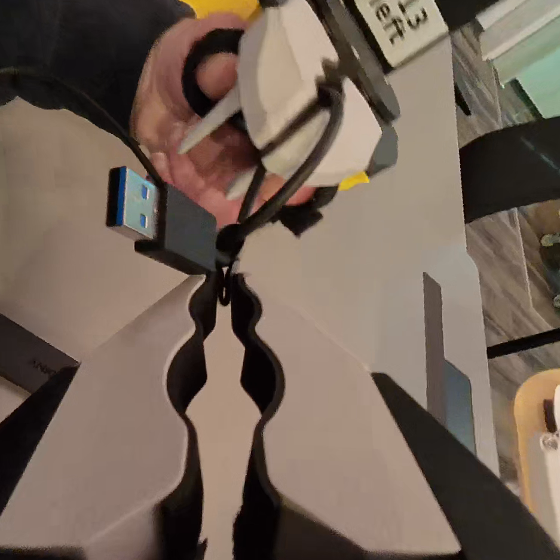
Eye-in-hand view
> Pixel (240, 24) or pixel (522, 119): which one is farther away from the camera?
pixel (522, 119)
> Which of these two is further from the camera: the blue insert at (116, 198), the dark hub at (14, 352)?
the dark hub
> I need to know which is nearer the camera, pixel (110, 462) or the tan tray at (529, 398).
pixel (110, 462)
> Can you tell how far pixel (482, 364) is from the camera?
around 0.805 m
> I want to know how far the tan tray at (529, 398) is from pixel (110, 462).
around 0.426 m
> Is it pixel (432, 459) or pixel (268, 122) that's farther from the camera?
pixel (268, 122)
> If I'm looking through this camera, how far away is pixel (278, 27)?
around 0.157 m
